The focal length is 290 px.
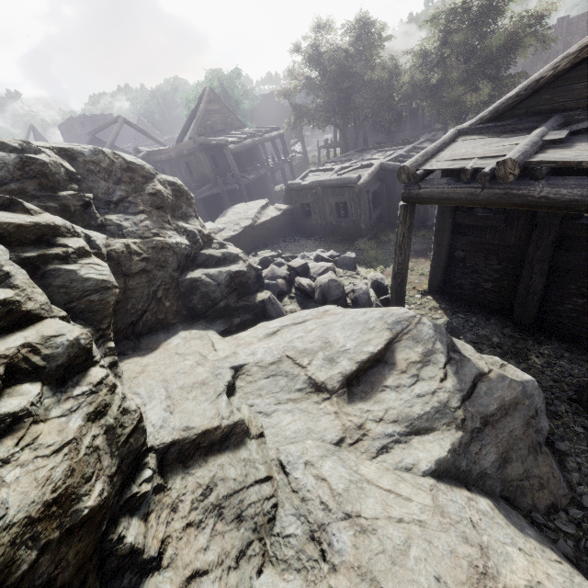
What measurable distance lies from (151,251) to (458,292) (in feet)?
30.0

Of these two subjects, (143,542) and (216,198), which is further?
(216,198)

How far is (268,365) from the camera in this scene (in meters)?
6.01

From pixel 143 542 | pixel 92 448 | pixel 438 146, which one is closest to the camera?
pixel 92 448

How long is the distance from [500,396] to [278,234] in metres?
14.0

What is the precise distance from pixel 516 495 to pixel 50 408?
6668 millimetres

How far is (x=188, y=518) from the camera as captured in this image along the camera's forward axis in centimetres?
353

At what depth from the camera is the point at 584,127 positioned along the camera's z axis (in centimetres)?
557

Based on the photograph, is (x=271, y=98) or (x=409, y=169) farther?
(x=271, y=98)

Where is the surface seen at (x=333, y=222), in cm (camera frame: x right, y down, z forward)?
(214, -382, 1577)

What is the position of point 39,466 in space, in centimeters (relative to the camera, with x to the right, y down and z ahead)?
(-195, 132, 225)

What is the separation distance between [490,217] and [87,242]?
9.30m

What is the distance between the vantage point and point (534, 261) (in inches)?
286

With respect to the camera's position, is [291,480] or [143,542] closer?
[143,542]

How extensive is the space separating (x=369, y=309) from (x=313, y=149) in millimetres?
69569

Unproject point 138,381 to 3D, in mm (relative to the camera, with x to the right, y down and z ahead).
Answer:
(-2549, 1436, 4812)

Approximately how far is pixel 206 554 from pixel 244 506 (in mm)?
642

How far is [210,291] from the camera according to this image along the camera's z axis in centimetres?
791

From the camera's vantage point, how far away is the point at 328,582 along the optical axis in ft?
10.2

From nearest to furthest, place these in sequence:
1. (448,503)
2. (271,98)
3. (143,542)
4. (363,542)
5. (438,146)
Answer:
(143,542), (363,542), (448,503), (438,146), (271,98)

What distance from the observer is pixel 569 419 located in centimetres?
582

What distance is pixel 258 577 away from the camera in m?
3.38

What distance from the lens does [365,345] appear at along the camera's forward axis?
5.98 meters
